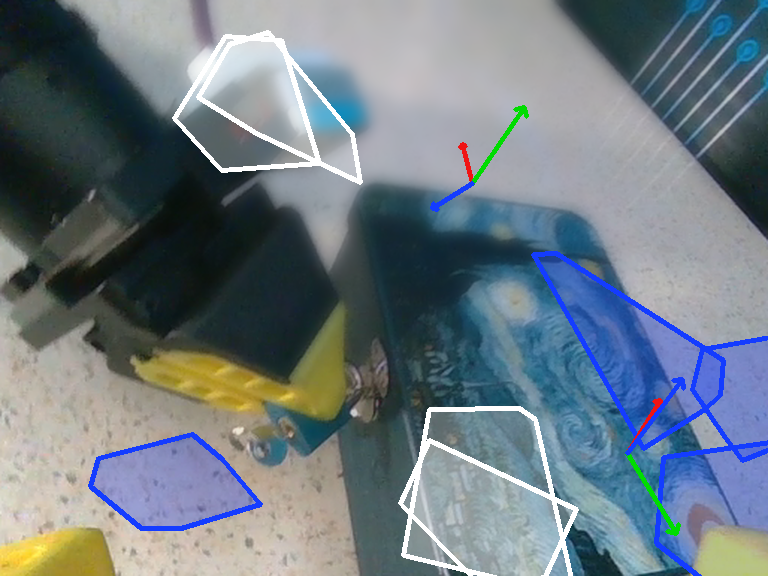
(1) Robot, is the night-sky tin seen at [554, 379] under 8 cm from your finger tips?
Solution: nope
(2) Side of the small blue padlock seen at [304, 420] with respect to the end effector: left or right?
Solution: left
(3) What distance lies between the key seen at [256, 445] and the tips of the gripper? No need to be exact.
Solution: approx. 11 cm
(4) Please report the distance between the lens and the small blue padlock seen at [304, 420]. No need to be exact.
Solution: approx. 20 cm
